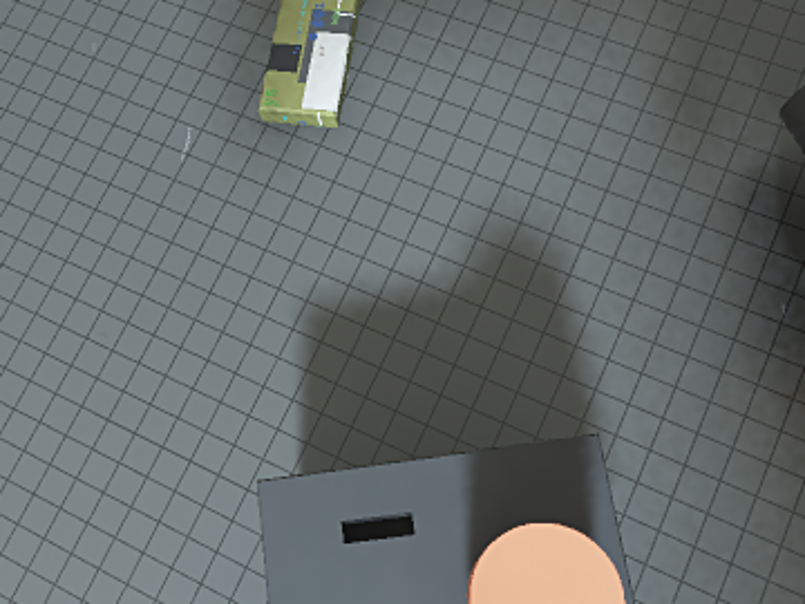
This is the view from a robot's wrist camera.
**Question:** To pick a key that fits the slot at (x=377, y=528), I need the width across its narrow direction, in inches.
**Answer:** 0.2

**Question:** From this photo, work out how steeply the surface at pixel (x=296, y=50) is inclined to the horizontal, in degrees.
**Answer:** 0

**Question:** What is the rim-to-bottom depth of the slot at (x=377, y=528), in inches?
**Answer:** 0.4

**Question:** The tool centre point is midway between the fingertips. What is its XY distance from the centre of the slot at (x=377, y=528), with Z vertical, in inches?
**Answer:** 1.2

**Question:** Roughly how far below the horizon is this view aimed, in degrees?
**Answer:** 72

